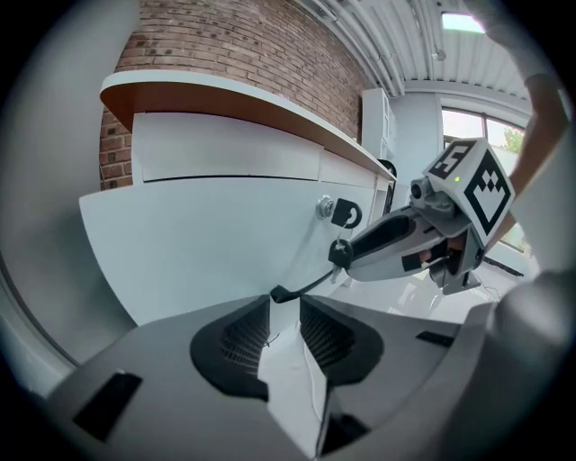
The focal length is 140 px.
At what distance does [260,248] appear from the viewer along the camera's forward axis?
0.252m

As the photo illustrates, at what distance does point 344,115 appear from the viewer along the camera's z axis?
109.7 centimetres

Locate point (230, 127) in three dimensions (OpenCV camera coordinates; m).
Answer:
(-0.076, -0.139, 0.148)

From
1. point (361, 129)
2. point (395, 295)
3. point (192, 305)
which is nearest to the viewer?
point (192, 305)

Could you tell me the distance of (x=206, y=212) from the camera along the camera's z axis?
17.1 centimetres

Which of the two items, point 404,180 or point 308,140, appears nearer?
point 308,140

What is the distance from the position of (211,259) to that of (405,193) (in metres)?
1.676

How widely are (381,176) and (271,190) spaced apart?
2.251ft

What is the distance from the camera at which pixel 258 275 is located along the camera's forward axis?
270 millimetres

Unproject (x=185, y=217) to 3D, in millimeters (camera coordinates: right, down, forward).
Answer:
(-134, -18, 154)

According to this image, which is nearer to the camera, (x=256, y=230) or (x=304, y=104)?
(x=256, y=230)

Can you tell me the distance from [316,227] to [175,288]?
32.4 cm

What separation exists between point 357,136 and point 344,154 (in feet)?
5.231

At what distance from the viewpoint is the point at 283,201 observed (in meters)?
0.255

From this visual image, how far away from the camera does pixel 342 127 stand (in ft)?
3.722

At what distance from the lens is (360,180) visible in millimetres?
475

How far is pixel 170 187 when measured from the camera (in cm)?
13.0

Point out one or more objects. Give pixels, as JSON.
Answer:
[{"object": "thin black cable", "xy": [281, 293]}, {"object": "black-headed key", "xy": [346, 213]}]
